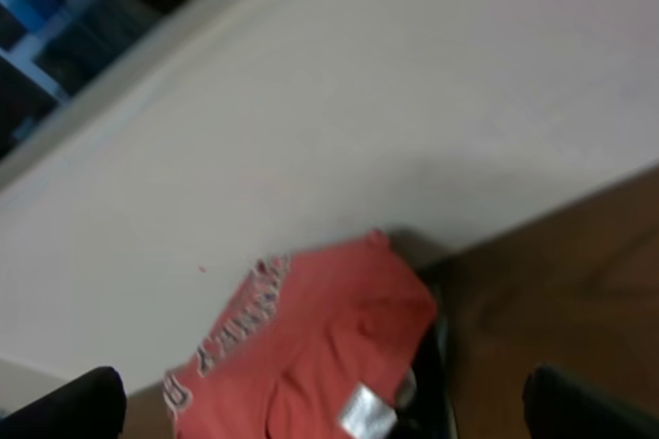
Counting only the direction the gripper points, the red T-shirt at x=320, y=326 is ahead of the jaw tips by 21.0 centimetres.
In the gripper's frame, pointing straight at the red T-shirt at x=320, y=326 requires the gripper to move down.
